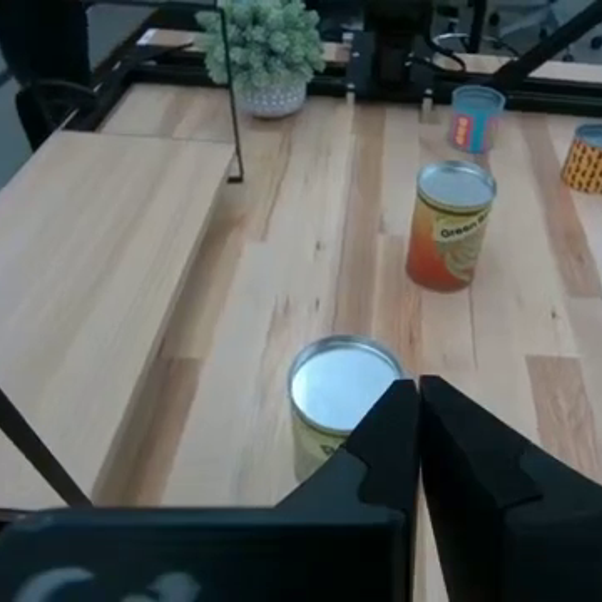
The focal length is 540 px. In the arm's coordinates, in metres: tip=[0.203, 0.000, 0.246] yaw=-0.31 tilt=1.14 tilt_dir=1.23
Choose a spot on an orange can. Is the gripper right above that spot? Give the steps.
Orange can: at (457, 186)
Where the gripper would land: below the picture
Error right in the picture ≈ 0.076 m
Error up in the picture ≈ 0.327 m
Picture right, in the arm's axes = (cos(yaw), sin(yaw)) = (cos(-0.31), sin(-0.31)) = (0.952, -0.305)
Picture up, in the arm's axes = (-sin(yaw), cos(yaw)) = (0.305, 0.952)
Move = error right × picture right + error up × picture up = 0.076 × (0.952, -0.305) + 0.327 × (0.305, 0.952) = (0.172, 0.288) m
New position = tip + move = (0.203, 0.000) + (0.172, 0.288) = (0.375, 0.288) m
Distance to move = √(0.172² + 0.288²) = 0.335 m
Lined up (within 0.02 m)? 0.335 ≥ 0.02, so no
